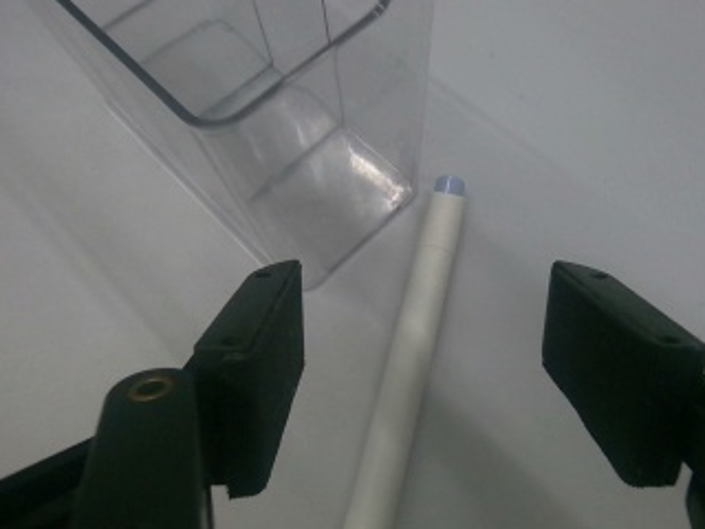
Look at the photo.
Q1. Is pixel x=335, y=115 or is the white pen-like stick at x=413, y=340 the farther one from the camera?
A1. white pen-like stick at x=413, y=340

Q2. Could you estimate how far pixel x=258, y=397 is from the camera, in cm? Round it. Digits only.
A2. 7

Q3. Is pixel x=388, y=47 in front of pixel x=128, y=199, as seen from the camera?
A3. Yes.

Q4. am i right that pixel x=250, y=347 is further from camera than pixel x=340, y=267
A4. No.

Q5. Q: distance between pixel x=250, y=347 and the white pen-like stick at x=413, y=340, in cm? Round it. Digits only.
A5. 8

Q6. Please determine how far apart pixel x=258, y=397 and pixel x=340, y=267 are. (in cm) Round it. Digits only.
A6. 10

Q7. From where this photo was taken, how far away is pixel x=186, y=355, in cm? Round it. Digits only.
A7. 16

